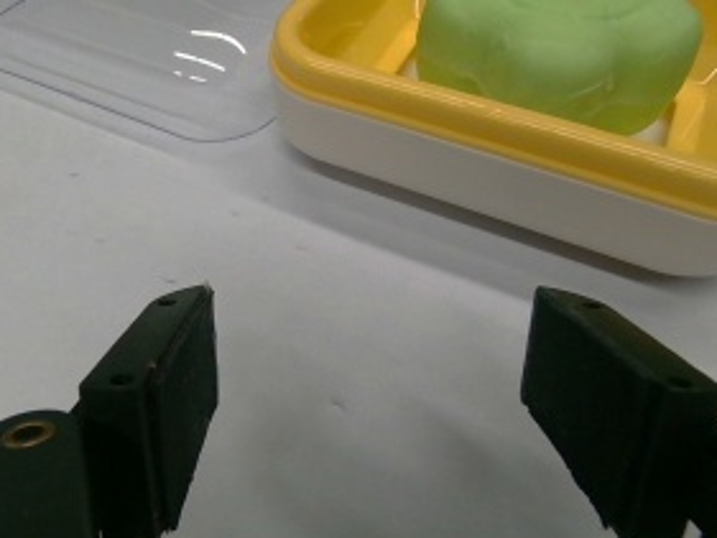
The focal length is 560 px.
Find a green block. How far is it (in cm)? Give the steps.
Position in the image: (562, 49)
Endpoints: (417, 68), (690, 68)
Apparent size = 690 - 417 = 273 px
Actual size ≈ 6.3 cm
Depth = focal length · actual size / apparent size = 560 · 6.3 / 273 = 12.9 cm
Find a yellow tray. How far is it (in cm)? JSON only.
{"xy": [496, 164], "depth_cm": 12.6}
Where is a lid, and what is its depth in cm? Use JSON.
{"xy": [128, 59], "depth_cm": 19.7}
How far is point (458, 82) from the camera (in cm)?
13.7
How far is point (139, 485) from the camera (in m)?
0.07
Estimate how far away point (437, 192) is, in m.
0.14
